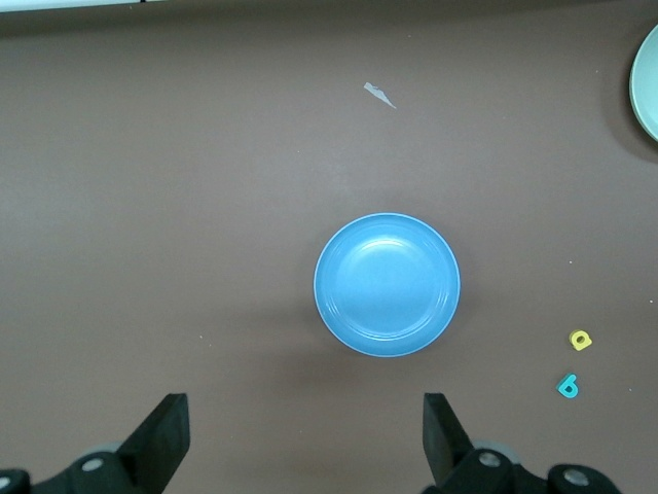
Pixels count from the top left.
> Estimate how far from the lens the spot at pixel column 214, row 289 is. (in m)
Approx. 0.580 m.
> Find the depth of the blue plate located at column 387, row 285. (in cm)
Approx. 55.9 cm.
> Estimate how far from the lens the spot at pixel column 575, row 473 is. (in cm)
Approx. 9.6 cm.
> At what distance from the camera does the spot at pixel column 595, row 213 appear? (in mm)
Approx. 548 mm.
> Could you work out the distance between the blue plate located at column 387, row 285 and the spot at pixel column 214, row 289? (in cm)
Approx. 24.9 cm.
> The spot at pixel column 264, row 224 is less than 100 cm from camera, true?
Yes.
